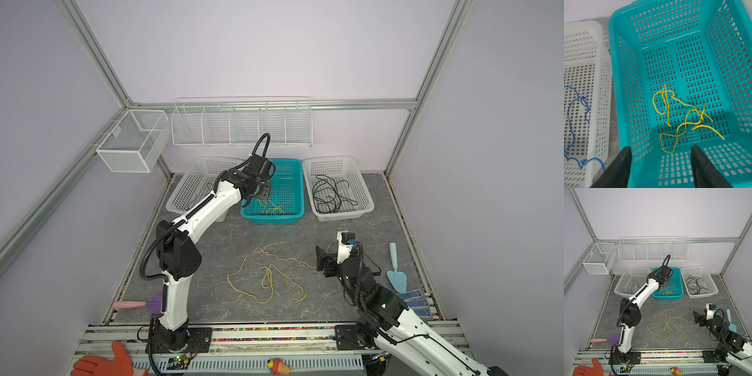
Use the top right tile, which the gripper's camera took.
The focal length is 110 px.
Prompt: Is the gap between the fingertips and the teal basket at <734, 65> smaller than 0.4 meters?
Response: Yes.

